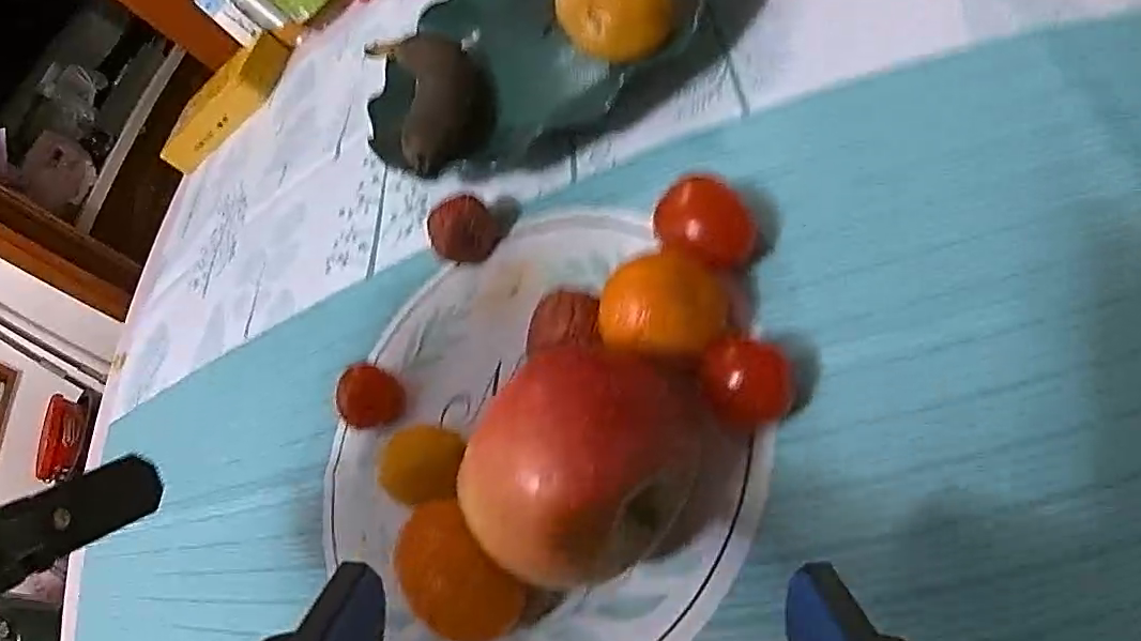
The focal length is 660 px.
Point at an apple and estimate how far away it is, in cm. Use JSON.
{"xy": [579, 469], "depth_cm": 15.0}
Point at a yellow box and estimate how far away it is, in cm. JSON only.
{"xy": [240, 87], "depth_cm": 57.2}
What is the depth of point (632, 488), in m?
0.154
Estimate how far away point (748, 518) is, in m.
0.183
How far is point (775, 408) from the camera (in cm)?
17.6
